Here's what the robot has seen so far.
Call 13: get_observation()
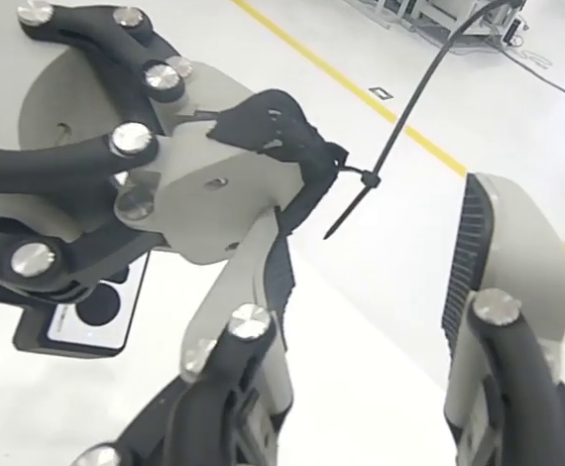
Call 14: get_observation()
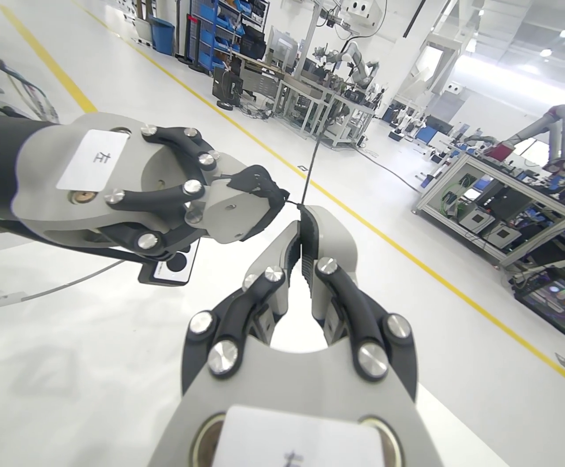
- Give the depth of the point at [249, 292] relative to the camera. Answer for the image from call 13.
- 97 mm.
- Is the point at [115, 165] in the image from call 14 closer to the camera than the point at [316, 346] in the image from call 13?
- Yes.
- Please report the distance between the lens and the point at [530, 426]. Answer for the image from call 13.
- 64 mm.
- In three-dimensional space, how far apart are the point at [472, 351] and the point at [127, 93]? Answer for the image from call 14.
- 4123 mm.
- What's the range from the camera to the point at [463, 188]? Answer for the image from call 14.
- 2555 mm.
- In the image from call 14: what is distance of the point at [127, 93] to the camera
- 2321 mm.
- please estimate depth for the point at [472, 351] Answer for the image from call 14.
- 1342 mm.
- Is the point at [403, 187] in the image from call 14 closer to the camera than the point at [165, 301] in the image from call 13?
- No.
